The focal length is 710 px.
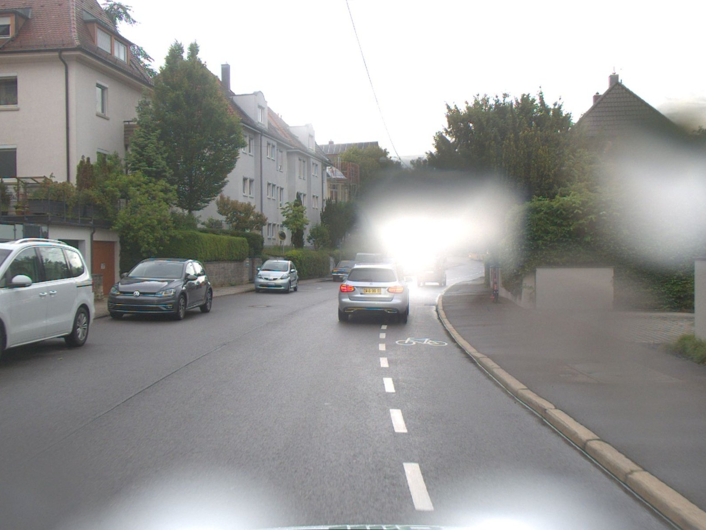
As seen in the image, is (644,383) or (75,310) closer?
(644,383)

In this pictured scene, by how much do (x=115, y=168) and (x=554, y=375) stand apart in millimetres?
26496

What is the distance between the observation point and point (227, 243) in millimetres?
35648

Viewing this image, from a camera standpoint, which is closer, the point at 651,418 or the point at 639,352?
the point at 651,418

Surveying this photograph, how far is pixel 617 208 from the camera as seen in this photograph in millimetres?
21346

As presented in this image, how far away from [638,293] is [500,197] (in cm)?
843

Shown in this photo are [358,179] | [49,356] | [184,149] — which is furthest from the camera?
[358,179]

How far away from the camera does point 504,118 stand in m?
32.7

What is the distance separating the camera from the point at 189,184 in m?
35.5

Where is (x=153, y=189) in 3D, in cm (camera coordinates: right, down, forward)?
(-874, -314, 3106)

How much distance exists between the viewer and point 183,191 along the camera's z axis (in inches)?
1363

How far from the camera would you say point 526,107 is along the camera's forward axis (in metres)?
32.9

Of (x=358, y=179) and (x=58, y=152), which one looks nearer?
(x=58, y=152)

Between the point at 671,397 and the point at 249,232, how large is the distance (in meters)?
35.7

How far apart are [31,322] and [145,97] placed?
24.1m

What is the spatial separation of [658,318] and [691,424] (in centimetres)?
1190

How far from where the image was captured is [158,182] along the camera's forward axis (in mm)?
31423

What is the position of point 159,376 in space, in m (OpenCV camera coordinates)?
(-2.39, 1.32, 8.81)

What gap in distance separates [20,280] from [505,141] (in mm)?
23540

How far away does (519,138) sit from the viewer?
29.9m

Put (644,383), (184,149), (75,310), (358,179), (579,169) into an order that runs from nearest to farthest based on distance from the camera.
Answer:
(644,383) → (75,310) → (579,169) → (184,149) → (358,179)

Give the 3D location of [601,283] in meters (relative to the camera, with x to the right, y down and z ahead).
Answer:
(7.25, 0.51, 20.87)

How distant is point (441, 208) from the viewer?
32.1m
